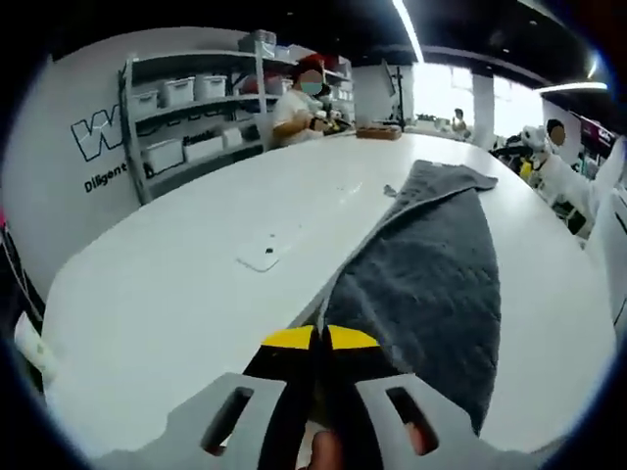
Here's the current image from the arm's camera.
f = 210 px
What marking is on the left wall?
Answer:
Large lettering
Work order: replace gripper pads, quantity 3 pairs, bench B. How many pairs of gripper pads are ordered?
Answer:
3 pairs
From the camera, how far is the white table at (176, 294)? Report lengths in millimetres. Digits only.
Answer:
196
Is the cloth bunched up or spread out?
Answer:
The cloth is mostly spread out on the table.
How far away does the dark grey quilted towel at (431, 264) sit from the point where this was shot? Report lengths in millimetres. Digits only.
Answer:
188
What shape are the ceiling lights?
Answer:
Linear
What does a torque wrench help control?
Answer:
It helps control how tightly a bolt or nut is fastened.
